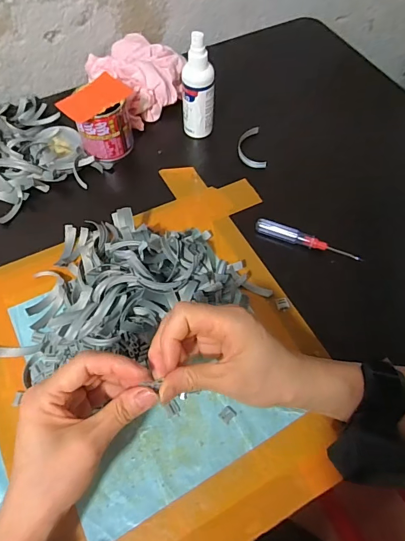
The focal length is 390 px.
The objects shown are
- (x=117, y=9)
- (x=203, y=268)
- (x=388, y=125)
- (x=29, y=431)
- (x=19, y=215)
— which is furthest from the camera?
(x=388, y=125)

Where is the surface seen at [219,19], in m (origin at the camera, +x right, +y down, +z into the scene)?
(0.027, -0.397, 0.623)

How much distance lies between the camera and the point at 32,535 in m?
0.250

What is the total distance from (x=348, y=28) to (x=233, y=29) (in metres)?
0.276

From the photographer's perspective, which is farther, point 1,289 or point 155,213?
point 155,213

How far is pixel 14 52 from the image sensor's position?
1.692 feet

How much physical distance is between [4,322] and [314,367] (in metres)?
0.304

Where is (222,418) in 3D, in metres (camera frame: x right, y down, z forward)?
(0.018, 0.134, 0.355)

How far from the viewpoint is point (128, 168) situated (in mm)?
557

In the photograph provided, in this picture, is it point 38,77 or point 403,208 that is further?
point 403,208

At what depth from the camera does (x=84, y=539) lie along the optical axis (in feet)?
1.010

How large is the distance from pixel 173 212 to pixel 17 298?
0.650ft

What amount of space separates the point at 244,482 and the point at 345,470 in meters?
0.090

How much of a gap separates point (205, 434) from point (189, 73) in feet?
1.290

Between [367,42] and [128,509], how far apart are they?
93.0cm

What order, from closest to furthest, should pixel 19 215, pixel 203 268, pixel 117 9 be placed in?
pixel 203 268 < pixel 19 215 < pixel 117 9

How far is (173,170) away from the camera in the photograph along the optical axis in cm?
50.4

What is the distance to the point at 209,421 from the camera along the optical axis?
35.4 centimetres

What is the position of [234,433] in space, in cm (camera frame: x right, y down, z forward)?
(2.9, 14.5, 35.0)

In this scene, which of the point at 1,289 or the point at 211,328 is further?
the point at 1,289

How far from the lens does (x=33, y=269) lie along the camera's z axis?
43.4 centimetres

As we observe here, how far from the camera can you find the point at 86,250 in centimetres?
42.6

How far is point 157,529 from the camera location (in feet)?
1.033
